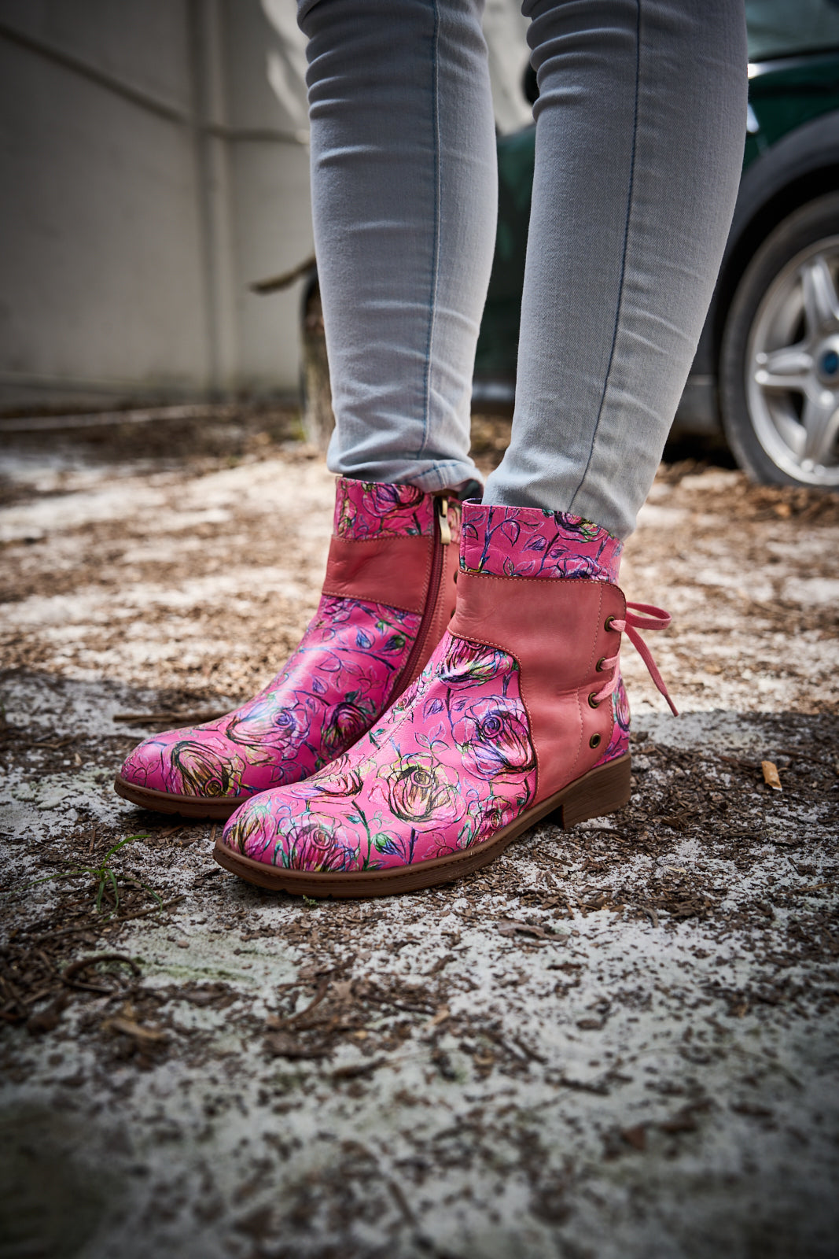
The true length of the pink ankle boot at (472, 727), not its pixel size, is 276 millimetres.
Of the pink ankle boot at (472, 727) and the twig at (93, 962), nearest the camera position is the twig.
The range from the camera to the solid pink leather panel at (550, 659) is 698 millimetres.
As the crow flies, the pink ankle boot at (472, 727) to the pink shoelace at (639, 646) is 138 millimetres.
